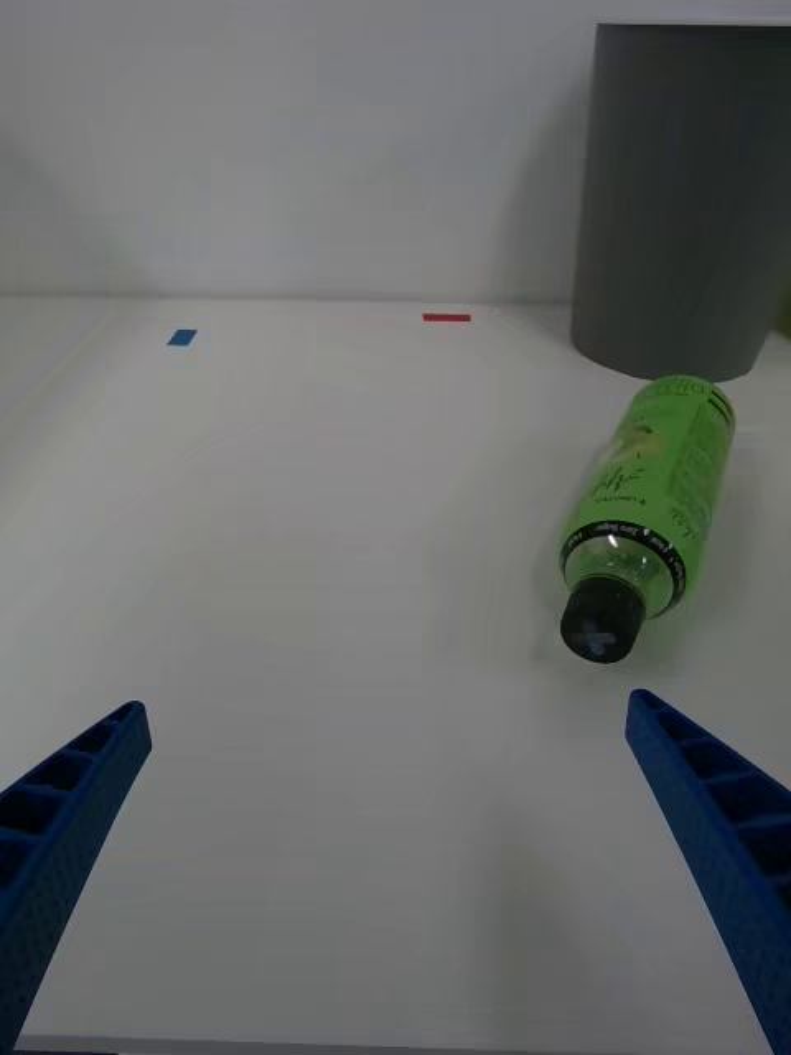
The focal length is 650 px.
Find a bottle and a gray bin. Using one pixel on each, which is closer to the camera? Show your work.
Bottle: at (653, 487), depth: about 29.2 cm
Gray bin: at (683, 200), depth: about 43.4 cm
Comparison: 29.2 < 43.4
Answer: bottle
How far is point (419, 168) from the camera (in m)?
0.579
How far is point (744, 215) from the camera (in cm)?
43.0
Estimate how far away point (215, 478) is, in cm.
40.4
